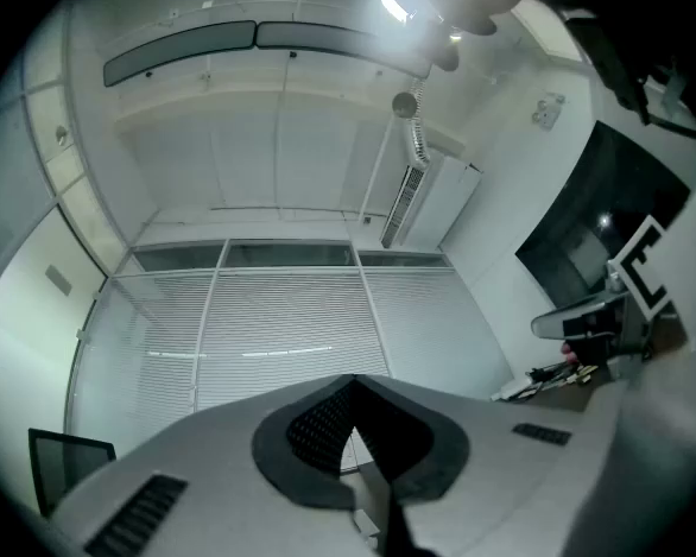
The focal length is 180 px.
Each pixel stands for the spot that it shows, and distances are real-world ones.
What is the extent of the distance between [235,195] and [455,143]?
2662mm

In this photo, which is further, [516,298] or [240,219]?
[240,219]

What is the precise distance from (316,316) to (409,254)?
136.9cm

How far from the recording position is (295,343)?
3.735 ft

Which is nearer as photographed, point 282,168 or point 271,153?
point 271,153

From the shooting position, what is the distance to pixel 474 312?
1649 mm

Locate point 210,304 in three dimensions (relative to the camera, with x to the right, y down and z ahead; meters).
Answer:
(-1.029, 0.187, 1.155)

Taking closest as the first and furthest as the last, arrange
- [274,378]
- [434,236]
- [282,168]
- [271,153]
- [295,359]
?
[274,378], [295,359], [271,153], [282,168], [434,236]

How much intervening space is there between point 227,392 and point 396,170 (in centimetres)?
264.7

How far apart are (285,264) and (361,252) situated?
792 mm

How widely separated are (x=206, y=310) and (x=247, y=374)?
0.578 metres

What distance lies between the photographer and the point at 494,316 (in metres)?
1.522

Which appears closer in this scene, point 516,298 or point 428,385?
point 428,385

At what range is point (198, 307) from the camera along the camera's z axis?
1.119m

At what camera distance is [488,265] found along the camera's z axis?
5.278 feet

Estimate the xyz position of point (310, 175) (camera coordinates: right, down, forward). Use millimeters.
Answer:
(-430, -1185, 1885)

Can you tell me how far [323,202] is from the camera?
2195mm

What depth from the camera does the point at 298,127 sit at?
4.776 ft

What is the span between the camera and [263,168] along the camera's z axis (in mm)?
1702

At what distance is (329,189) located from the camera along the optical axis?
2.069 metres

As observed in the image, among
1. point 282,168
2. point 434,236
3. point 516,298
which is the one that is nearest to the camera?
point 516,298

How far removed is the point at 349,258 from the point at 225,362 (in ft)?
4.585

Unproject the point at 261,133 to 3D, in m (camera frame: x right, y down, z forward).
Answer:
(-0.856, -1.441, 1.417)
